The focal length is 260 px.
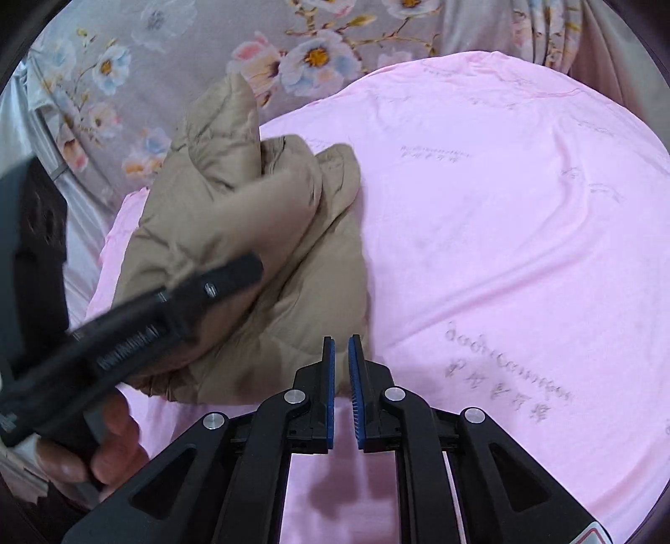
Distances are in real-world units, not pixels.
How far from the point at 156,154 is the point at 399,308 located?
3.056 feet

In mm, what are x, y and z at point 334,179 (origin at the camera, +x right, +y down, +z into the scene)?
(-2, -102, 248)

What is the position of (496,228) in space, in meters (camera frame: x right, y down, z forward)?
(0.141, -0.046, 0.195)

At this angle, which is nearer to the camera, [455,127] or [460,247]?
[460,247]

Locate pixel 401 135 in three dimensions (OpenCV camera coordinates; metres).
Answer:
(0.102, -0.229, 0.356)

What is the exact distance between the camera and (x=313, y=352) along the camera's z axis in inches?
6.68

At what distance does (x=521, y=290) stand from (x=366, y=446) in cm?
16.4

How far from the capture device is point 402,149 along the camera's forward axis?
0.33 m

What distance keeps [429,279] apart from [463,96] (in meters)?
0.46

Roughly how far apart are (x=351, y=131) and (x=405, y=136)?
0.421 ft

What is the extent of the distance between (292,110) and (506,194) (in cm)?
68.0

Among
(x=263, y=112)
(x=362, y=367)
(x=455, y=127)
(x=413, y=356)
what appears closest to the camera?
(x=362, y=367)

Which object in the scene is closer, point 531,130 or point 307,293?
point 307,293

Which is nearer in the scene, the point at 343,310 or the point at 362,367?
the point at 362,367

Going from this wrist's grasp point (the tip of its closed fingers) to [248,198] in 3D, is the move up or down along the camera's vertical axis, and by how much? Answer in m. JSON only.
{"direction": "up", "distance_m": 0.089}

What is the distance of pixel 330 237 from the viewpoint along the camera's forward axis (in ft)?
0.70

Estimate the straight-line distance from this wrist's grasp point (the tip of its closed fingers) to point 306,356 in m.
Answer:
0.05

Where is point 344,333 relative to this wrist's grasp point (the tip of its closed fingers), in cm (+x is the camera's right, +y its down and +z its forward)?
(0.4, -0.1, 4.4)

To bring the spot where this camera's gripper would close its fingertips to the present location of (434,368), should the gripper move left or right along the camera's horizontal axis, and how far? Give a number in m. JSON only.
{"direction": "right", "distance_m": 0.064}

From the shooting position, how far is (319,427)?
68 millimetres

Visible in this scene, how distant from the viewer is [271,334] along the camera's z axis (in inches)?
7.03

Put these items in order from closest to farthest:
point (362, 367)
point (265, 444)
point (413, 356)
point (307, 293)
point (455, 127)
point (265, 444), point (362, 367), point (413, 356), point (307, 293), point (455, 127)

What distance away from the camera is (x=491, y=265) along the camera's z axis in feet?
0.59

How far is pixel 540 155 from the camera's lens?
0.731ft

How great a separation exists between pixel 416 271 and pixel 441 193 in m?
0.10

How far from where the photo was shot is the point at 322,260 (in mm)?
202

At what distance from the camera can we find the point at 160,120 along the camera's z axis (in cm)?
55.0
